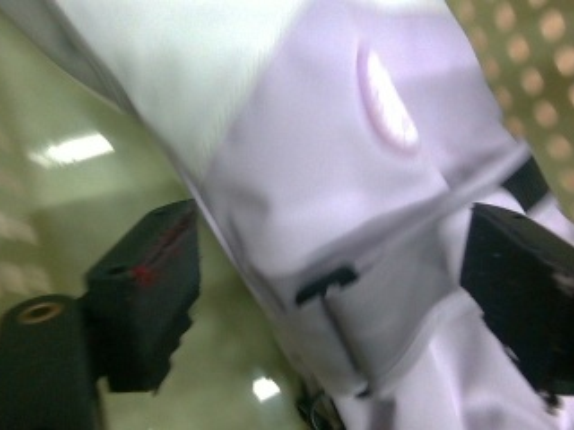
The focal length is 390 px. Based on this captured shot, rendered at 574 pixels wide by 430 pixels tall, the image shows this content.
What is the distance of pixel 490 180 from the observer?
9.9 cm

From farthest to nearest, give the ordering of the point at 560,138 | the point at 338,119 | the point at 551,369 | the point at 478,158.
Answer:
the point at 560,138 → the point at 478,158 → the point at 338,119 → the point at 551,369

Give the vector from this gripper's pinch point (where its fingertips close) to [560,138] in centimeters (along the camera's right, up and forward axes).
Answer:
(10.1, 3.9, 4.4)

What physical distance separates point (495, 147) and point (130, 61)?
9.4 centimetres

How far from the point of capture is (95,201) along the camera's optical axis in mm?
150

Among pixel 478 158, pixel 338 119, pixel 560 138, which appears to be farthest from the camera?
pixel 560 138

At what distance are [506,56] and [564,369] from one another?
0.151m

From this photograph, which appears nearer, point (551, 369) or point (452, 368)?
point (551, 369)

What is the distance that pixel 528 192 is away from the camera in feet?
0.340

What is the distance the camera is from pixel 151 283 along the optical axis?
0.067m

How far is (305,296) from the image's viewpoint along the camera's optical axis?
8.5 cm

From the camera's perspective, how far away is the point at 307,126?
0.080 meters

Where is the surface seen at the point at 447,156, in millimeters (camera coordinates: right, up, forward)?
(43, 15, 102)

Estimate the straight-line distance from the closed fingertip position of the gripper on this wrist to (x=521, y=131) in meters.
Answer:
0.118

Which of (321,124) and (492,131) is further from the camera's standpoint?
(492,131)

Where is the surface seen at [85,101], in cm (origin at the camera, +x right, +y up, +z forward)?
(-7.5, 4.3, 14.7)

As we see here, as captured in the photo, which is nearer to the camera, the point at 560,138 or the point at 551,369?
the point at 551,369

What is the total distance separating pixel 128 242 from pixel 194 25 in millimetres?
45

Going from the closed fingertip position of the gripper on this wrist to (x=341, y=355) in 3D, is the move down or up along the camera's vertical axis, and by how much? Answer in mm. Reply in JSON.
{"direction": "down", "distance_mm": 25}

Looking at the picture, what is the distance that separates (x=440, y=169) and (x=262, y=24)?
0.184 feet

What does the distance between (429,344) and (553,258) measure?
0.116 ft

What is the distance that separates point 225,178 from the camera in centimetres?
8.3

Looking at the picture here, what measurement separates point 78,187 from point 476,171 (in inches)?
5.43

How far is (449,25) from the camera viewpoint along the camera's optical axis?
0.105 m

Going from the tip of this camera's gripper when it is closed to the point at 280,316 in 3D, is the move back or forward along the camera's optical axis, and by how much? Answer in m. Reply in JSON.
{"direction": "back", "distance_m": 0.023}

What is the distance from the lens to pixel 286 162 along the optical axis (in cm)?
8.0

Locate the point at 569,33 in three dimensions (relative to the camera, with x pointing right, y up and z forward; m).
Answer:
(0.107, 0.069, 0.143)
